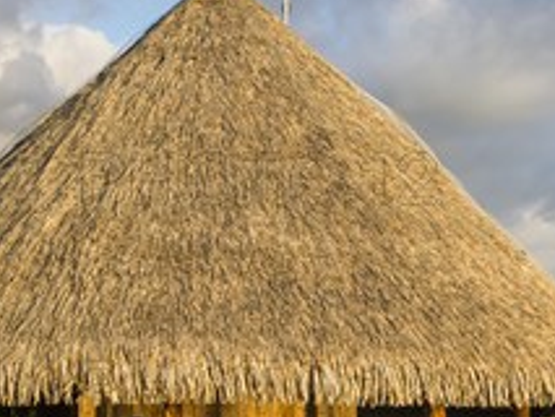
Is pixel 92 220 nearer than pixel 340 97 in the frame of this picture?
Yes

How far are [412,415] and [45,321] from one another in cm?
906

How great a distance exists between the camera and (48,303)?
19.5 meters

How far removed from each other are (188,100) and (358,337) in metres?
5.43

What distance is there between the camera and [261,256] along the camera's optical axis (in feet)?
66.4

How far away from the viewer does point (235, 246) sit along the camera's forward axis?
66.7ft

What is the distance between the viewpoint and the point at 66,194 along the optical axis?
21.6m

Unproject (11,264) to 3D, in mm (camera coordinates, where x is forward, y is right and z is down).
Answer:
(20392, -3372, 714)

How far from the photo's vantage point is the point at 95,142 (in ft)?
74.6

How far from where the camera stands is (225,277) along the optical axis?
1976cm

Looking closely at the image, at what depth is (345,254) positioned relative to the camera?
2069 cm

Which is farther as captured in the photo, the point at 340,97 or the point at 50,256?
the point at 340,97

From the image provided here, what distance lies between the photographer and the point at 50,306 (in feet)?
63.8

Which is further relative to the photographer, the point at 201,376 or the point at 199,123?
the point at 199,123

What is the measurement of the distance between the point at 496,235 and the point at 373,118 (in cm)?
278

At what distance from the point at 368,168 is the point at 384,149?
3.40ft

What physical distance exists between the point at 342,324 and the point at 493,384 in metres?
2.03

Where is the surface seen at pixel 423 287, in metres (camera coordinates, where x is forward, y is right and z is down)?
(20.60, 1.89, 1.03)

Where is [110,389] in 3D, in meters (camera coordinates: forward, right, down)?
(18.47, -1.92, 2.09)

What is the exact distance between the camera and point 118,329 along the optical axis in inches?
745

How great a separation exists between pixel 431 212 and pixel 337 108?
8.44ft
